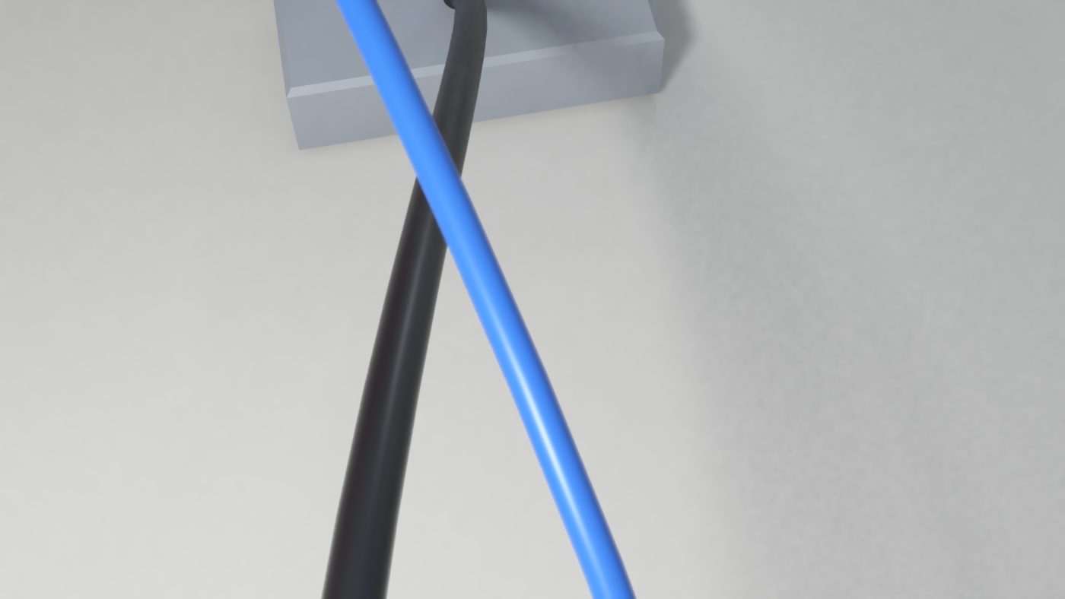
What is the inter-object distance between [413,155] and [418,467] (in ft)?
0.709

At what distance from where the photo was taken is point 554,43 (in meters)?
0.447

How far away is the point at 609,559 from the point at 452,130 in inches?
4.99

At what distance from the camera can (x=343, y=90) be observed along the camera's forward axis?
1.449ft

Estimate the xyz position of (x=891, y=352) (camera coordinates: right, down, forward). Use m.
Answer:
(0.103, 0.015, 0.425)

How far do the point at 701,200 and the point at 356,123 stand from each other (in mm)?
109

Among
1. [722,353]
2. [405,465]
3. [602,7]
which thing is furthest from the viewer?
[602,7]

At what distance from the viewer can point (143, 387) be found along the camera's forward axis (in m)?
0.422

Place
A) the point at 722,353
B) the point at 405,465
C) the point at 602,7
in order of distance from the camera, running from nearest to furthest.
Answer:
the point at 405,465
the point at 722,353
the point at 602,7

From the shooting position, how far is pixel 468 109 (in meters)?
0.310

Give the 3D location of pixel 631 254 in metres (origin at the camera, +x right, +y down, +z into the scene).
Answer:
(0.030, -0.014, 0.443)

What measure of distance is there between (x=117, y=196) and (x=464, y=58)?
0.547 feet

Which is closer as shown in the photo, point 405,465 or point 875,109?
point 405,465

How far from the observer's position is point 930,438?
41.1cm

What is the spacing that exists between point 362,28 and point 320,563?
21.7 cm

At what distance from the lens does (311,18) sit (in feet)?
1.487

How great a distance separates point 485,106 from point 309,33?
58 mm

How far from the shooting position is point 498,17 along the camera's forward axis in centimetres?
45.3

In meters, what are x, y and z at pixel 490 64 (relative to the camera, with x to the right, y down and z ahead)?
(-0.013, -0.070, 0.445)

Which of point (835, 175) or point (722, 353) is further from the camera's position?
point (835, 175)

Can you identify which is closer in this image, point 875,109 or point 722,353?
point 722,353

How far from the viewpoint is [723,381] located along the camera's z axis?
0.420 metres

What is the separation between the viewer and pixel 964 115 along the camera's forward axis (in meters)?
0.468
